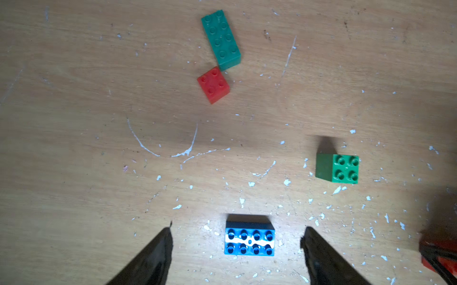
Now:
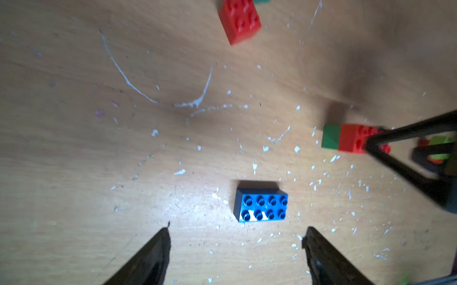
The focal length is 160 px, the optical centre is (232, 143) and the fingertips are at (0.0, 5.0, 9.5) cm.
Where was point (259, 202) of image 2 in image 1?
[242, 236]
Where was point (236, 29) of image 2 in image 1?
[209, 94]
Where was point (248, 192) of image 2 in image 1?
[231, 226]
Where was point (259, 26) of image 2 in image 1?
[227, 87]
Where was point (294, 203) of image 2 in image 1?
[292, 239]
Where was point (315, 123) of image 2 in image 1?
[305, 155]
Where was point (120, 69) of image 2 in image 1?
[137, 138]
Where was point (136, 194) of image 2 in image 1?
[147, 223]
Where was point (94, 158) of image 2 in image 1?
[122, 197]
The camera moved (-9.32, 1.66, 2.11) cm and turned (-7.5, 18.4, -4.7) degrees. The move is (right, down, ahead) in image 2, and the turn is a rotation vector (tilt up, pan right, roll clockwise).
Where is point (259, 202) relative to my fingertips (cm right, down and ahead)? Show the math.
Same point in image 1: (242, 236)
Lens distortion: small
Corrected for the turn = (242, 236) rotated by (7.5, -18.4, 4.7) degrees = (184, 211)
Parallax in x = 184 − 259 = -75 px
Pixels from centre = 184 − 232 = -48 px
Depth = (focal length × move right − pixels from centre × move ahead) / parallax = (160 × (-9.32) − (-48) × 2.11) / (-75) = (-1491.2 − (-101.28)) / (-75) = -1389.92 / (-75) = 18.5 cm
Right of the camera ≈ 3.1 cm
Down from the camera ≈ 6.3 cm
Offset = (right, down, depth) − fingertips = (3.1, 6.3, 18.5) − (0.0, 5.0, 9.5) = (3.1, 1.3, 9.0) cm
Would the fingertips close on that exact spot? no
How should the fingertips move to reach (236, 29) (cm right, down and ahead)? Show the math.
Same point in image 1: (209, 94)
Lens distortion: small
Corrected for the turn = (209, 94) rotated by (7.5, -18.4, 4.7) degrees = (155, 59)
Parallax in x = 155 − 236 = -81 px
Pixels from centre = 155 − 232 = -77 px
Depth = (focal length × move right − pixels from centre × move ahead) / parallax = (160 × (-9.32) − (-77) × 2.11) / (-81) = (-1491.2 − (-162.47)) / (-81) = -1328.73 / (-81) = 16.4 cm
Right of the camera ≈ 0.4 cm
Down from the camera ≈ -11.0 cm
Offset = (right, down, depth) − fingertips = (0.4, -11.0, 16.4) − (0.0, 5.0, 9.5) = (0.4, -16.0, 6.9) cm
Would the fingertips close on that exact spot? no
